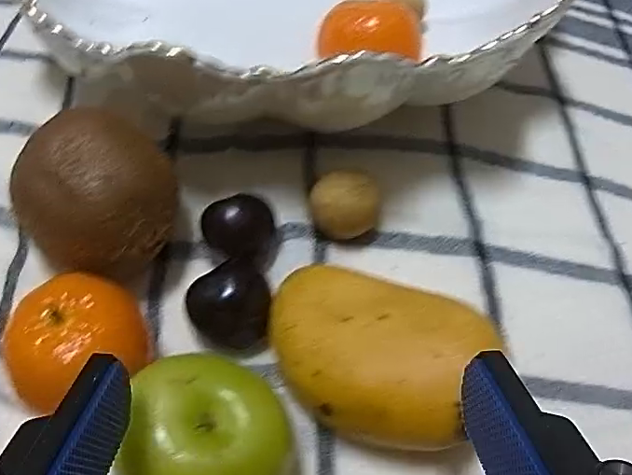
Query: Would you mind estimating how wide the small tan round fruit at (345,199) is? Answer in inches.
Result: Approximately 1.0 in.
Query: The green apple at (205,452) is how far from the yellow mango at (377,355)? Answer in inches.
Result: Approximately 2.1 in.
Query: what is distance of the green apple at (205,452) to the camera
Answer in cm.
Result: Approximately 12.4 cm.
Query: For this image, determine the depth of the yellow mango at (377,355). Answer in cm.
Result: Approximately 15.0 cm.
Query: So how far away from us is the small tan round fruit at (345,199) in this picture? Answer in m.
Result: Approximately 0.202 m.
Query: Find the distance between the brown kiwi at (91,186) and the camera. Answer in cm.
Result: Approximately 17.4 cm.
